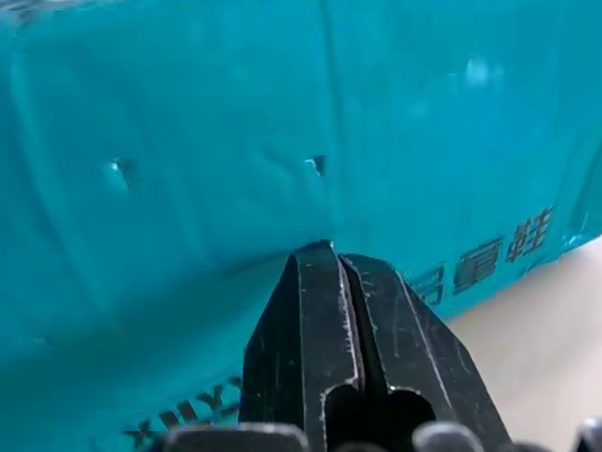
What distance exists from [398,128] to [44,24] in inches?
2.31

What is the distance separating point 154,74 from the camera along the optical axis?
0.070 m

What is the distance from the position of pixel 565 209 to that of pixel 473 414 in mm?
130

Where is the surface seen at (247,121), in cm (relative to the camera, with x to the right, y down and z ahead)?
(-0.8, -1.6, 7.9)

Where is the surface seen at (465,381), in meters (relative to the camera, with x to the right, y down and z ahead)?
(0.021, 0.020, 0.065)

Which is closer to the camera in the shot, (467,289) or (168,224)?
(168,224)

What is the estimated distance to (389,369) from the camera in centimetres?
6.4

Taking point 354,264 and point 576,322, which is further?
point 576,322

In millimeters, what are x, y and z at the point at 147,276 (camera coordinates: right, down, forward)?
(-25, 8, 84)

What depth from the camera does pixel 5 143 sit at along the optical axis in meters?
0.066

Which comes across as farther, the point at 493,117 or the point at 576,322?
the point at 576,322

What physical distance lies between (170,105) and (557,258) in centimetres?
16.5

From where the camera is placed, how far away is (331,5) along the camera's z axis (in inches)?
3.08

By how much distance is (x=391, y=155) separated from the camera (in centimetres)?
9.8

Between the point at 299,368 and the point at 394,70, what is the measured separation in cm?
5.3

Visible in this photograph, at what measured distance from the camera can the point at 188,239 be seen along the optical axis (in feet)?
0.277

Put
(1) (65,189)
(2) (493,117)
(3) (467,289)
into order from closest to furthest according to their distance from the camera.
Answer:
(1) (65,189), (2) (493,117), (3) (467,289)

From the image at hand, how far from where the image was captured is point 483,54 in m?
0.096

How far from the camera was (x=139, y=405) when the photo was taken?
0.366 feet

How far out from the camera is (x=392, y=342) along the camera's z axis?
0.068 metres

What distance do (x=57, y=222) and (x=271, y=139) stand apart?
34mm

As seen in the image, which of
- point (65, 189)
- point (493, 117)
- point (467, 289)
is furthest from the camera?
point (467, 289)

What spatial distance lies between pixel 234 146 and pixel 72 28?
0.027 meters
